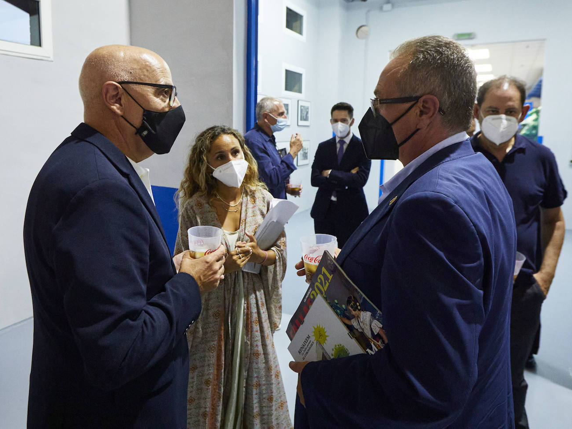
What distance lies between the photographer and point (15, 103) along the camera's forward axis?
3.33 metres

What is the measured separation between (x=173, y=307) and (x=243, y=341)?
40.5 inches

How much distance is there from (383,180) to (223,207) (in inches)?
228

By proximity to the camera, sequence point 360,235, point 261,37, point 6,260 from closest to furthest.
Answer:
point 360,235
point 6,260
point 261,37

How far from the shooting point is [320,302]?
1041 millimetres

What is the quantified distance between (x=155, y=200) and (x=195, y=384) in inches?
94.7

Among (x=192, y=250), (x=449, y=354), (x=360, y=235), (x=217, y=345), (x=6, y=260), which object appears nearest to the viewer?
(x=449, y=354)

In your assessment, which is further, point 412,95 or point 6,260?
point 6,260

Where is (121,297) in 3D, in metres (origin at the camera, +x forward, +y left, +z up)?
(0.96, 0.39, -0.20)

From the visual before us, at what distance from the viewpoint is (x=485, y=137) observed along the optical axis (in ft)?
7.30

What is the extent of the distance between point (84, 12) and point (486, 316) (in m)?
4.25

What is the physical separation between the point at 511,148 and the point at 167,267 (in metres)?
1.91

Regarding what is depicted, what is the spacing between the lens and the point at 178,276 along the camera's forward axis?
121 centimetres

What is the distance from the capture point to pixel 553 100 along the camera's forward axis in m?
7.16

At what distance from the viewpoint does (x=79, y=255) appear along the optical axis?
3.05 feet

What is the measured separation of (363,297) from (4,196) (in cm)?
353

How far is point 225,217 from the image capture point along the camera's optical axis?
84.4 inches

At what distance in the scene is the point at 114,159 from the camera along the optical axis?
1.10 meters

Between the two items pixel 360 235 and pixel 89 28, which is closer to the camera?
pixel 360 235

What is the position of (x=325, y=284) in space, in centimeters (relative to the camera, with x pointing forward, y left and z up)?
(101, -10, -18)

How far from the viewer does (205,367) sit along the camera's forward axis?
2.00m

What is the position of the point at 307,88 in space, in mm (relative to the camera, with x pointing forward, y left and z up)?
(7267, -383, 2254)

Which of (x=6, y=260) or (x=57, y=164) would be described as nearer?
(x=57, y=164)
